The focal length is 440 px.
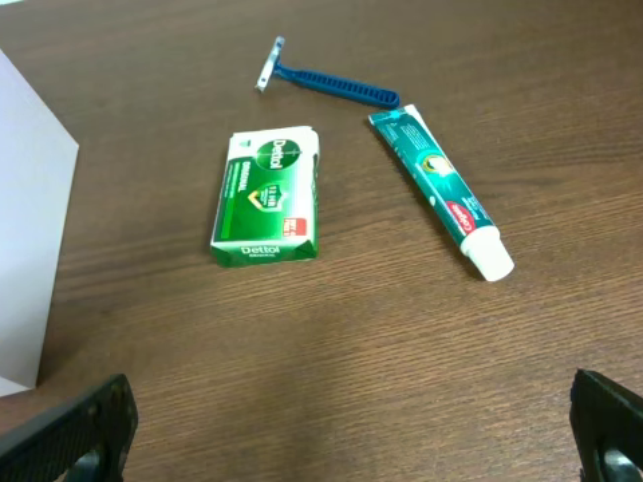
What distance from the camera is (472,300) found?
0.226 m

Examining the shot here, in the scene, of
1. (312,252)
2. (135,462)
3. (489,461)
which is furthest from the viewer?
(312,252)

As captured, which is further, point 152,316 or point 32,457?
point 152,316

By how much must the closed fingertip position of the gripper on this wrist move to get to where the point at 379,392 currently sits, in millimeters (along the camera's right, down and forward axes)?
(24, 38, 113)

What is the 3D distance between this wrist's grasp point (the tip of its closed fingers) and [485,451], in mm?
128

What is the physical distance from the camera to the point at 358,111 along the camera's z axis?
1.057ft

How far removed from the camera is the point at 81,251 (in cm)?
28.3

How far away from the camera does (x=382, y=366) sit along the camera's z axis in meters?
0.214

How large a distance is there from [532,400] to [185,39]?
40.8 centimetres

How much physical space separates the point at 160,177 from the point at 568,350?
275mm

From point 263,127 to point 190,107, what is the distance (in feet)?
0.228

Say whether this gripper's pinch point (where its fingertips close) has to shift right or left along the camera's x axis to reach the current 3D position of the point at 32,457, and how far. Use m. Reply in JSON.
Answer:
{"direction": "left", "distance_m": 0.049}

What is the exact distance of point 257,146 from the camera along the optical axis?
273mm

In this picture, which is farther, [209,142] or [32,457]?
[209,142]

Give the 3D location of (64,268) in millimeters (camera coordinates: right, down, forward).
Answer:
(-159, 17, 276)

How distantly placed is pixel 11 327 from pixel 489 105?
0.323m

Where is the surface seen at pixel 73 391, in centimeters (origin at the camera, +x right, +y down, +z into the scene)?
(-12.9, 7.8, 23.0)

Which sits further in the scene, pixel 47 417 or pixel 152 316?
pixel 152 316

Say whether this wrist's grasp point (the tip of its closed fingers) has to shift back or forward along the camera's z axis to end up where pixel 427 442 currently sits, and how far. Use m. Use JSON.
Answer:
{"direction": "forward", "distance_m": 0.098}

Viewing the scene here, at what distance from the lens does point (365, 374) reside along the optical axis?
21.3cm

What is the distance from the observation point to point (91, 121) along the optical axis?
358 mm

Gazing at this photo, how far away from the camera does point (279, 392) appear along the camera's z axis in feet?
0.704

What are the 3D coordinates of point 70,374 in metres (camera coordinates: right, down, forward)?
(-0.133, 0.071, 0.236)

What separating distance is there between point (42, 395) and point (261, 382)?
0.116 m

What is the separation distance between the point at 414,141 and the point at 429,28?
0.157 meters

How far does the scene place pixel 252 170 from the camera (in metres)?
0.262

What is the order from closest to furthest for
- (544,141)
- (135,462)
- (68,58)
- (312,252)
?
1. (135,462)
2. (312,252)
3. (544,141)
4. (68,58)
